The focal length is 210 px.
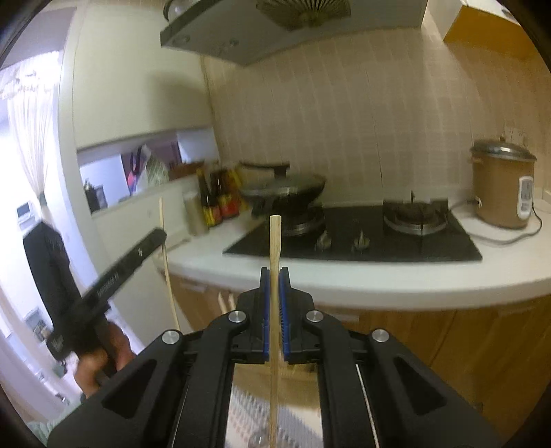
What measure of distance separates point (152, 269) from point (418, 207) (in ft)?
3.23

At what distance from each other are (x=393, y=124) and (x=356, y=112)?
16.2 centimetres

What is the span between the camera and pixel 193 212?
822 millimetres

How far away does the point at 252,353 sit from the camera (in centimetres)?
6.7

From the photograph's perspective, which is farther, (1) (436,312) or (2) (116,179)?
(2) (116,179)

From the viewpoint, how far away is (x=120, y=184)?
119.7cm

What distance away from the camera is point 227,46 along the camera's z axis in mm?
618

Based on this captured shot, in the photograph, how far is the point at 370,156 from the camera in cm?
78.6

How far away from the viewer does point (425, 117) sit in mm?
603

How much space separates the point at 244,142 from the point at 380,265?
2.926ft

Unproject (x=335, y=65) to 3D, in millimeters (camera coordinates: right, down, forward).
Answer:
(255, -668, 682)

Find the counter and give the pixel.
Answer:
(378, 279)

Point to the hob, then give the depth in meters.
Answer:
(361, 237), 0.481 meters

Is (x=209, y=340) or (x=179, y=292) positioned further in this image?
(x=179, y=292)

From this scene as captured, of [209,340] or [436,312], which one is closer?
[209,340]

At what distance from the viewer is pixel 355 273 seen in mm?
413

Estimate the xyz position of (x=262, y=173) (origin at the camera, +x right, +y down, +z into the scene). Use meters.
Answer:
(-0.059, -0.253, 1.053)

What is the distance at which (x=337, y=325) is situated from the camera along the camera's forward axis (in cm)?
7.4

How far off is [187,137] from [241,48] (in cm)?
65.2
